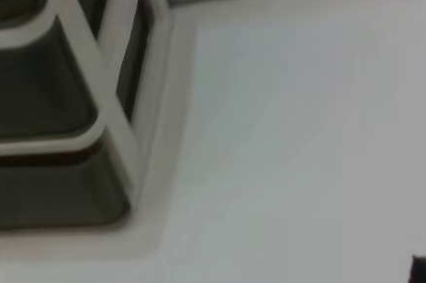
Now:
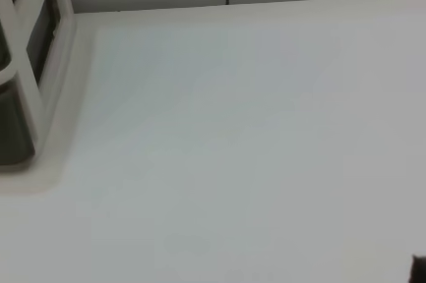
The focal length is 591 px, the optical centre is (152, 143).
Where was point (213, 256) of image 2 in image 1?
out of view
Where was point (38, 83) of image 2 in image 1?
[131, 119]
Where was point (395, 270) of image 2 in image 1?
out of view
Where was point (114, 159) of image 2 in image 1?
[220, 218]
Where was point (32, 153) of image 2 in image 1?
[129, 208]
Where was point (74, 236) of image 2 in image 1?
out of view
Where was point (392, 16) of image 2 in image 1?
out of view
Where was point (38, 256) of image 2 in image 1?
out of view
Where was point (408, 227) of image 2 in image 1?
out of view
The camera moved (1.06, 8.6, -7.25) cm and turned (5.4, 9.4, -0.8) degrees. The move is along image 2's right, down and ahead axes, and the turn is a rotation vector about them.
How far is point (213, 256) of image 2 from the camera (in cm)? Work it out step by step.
Match in image 1: out of view, so can't triangulate
Estimated depth ~ 44.2 cm
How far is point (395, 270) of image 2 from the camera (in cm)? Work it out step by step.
Match in image 1: out of view, so can't triangulate
Estimated depth ~ 42.2 cm
